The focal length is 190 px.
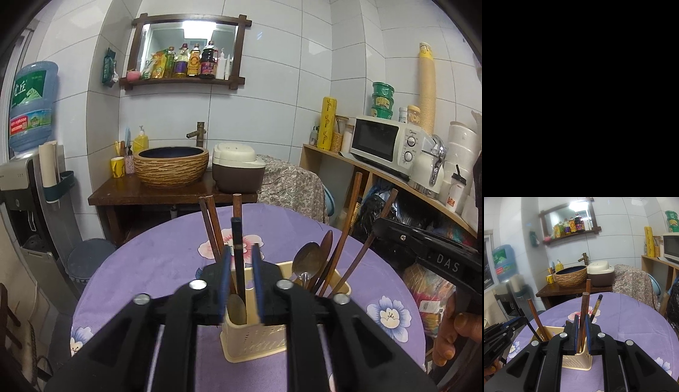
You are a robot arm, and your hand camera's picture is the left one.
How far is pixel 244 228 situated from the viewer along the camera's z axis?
20.95 inches

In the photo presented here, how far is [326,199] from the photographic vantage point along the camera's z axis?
3.530 feet

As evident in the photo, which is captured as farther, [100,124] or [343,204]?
[343,204]

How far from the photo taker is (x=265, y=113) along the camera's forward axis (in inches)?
43.95

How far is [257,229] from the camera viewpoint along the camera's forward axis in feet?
1.740

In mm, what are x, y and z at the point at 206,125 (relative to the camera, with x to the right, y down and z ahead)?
(-216, -474, 1065)

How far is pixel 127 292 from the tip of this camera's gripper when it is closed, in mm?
303

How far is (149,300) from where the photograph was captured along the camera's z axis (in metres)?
0.064

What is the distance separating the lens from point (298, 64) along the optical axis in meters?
0.994

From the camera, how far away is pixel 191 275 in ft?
1.168

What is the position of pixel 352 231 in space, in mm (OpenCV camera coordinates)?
(561, 150, 806)

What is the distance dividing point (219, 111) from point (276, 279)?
44.97 inches

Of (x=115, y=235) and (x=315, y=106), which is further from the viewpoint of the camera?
(x=315, y=106)

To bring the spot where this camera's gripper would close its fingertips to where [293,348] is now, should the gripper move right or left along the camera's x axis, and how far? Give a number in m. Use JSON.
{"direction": "right", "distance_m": 0.016}

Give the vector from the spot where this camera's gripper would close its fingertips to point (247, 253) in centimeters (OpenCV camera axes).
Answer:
(1.3, 8.7, 30.3)

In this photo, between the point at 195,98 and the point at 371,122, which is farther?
the point at 195,98

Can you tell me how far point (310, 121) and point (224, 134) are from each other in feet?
2.112

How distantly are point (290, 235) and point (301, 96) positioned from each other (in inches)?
42.06

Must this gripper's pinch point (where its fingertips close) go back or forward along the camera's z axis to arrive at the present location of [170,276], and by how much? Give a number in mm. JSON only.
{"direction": "forward", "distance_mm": 211}

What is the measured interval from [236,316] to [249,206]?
1.550 ft

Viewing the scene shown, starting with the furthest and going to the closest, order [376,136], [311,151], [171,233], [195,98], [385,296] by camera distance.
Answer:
1. [311,151]
2. [195,98]
3. [376,136]
4. [171,233]
5. [385,296]

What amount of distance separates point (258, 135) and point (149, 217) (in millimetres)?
864

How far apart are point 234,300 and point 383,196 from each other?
83.9 cm

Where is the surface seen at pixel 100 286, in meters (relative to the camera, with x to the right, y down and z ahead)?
(-0.290, 0.173, 0.269)

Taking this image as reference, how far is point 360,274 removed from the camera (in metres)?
0.378

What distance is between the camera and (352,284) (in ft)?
1.152

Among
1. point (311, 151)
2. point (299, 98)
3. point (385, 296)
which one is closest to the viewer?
point (385, 296)
